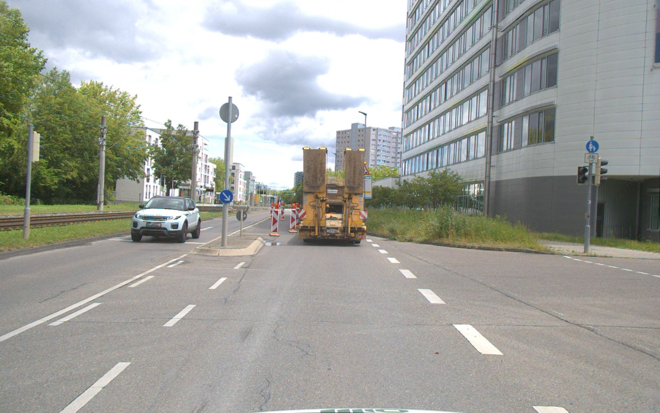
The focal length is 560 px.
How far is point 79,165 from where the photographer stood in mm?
70210

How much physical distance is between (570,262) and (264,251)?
9.20 metres

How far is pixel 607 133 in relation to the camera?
31.3 meters

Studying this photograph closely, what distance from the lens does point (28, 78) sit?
3613cm

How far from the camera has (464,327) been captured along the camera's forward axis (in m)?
7.12

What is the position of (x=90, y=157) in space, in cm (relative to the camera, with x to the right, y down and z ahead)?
(-3138, -555, 7117)

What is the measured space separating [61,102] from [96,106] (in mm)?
9834

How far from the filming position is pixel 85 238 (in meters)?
19.0

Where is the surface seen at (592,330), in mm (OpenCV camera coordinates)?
(3337, 1575, 7211)

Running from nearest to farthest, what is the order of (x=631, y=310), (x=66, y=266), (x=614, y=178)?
(x=631, y=310) < (x=66, y=266) < (x=614, y=178)

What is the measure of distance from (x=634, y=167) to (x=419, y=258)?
19957 millimetres

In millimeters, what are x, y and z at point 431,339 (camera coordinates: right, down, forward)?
(1126, 1519, 6484)

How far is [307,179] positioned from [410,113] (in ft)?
191

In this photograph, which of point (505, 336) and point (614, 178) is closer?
point (505, 336)

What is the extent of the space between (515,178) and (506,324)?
33180 mm

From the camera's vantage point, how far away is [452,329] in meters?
7.02

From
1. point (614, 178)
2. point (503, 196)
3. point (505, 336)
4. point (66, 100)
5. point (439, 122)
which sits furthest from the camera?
point (66, 100)

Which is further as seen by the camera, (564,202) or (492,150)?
(492,150)

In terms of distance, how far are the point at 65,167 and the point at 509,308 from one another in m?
69.0

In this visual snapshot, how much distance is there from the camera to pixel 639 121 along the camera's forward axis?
30234mm

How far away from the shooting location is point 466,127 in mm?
50742

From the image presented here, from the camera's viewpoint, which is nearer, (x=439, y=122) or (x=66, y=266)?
(x=66, y=266)

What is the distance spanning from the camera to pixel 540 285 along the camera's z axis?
1112 cm
